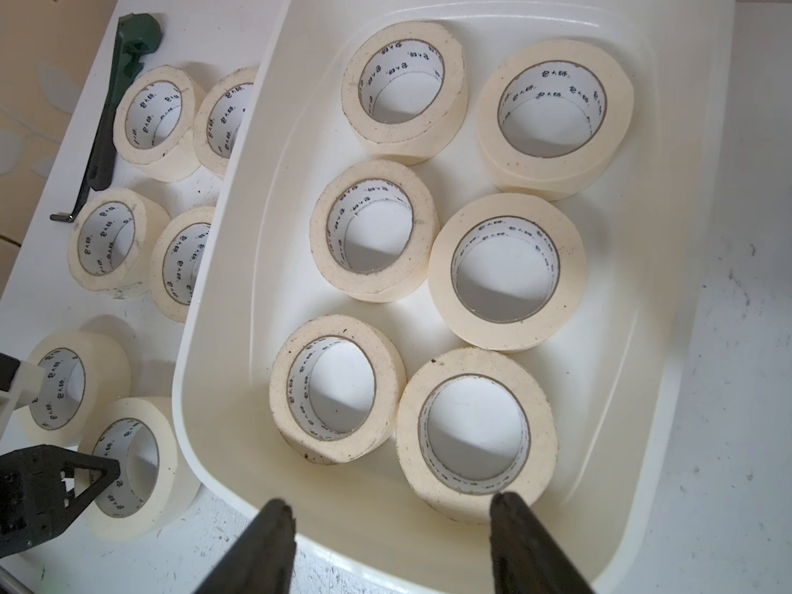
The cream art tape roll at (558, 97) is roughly 116 millimetres across.
